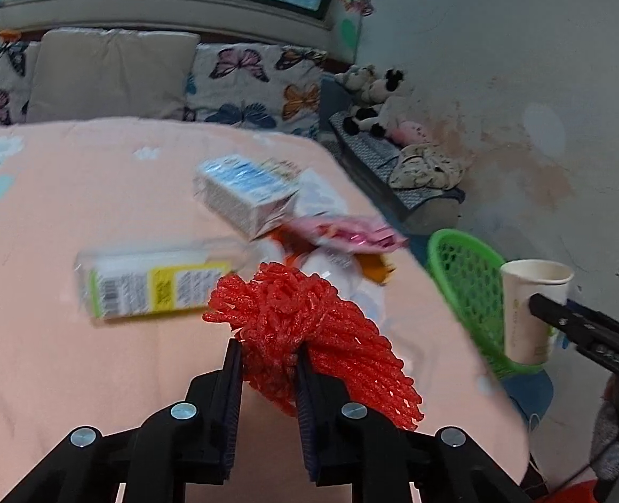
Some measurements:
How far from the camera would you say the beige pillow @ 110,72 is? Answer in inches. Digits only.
32.8
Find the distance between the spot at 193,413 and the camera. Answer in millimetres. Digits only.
69
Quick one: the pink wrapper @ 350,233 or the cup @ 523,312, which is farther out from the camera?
pink wrapper
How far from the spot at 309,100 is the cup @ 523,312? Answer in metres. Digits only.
1.236
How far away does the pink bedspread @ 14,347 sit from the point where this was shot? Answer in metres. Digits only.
0.156
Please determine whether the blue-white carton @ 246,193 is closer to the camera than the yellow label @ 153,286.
No.
